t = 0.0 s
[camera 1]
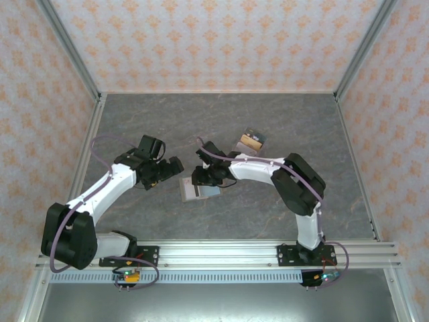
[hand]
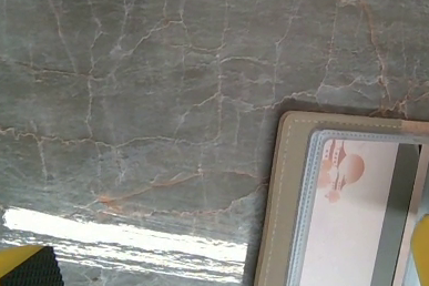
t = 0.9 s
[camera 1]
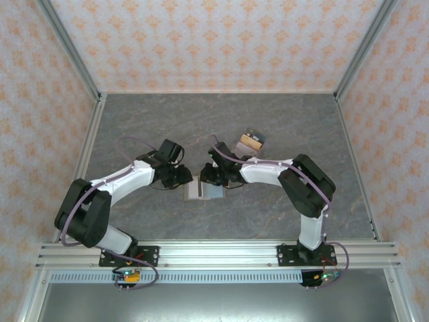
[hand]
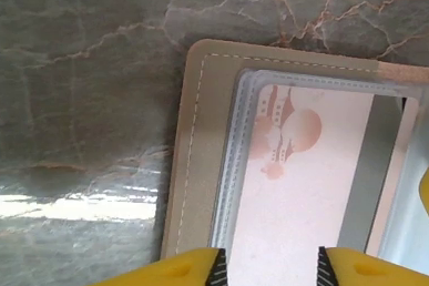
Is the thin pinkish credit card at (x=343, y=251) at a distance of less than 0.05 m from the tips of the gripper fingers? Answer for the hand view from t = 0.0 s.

no

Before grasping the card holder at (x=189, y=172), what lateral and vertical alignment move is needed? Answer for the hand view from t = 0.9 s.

left by 0.024 m / up by 0.001 m

